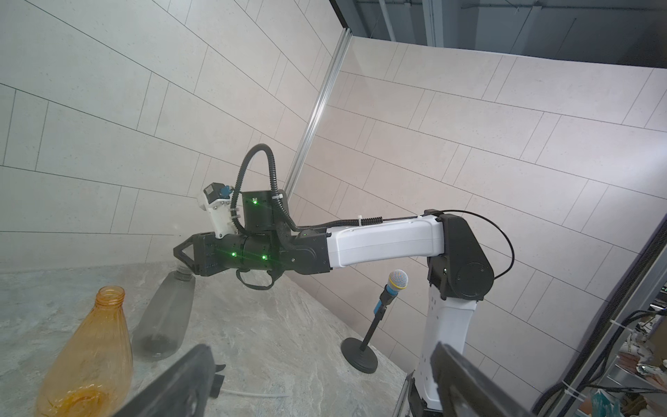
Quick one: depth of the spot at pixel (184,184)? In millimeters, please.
679 mm.
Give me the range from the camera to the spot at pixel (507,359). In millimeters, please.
627 mm, roughly.
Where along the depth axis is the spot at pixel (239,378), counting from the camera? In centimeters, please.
That's 45.2 cm.
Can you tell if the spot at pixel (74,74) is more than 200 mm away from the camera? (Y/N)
Y
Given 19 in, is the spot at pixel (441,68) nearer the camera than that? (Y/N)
N
